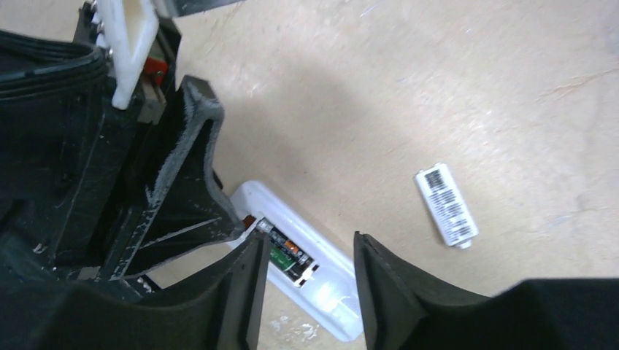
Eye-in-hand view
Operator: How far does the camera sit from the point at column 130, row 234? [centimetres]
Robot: 12.7 centimetres
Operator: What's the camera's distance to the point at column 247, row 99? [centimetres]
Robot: 23.6 centimetres
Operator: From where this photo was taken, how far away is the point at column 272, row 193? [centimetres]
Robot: 22.2 centimetres
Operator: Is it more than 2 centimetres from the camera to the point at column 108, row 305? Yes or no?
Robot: yes
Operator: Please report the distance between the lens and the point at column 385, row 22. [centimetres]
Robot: 22.9 centimetres
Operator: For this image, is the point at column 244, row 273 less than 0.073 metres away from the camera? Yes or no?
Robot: no
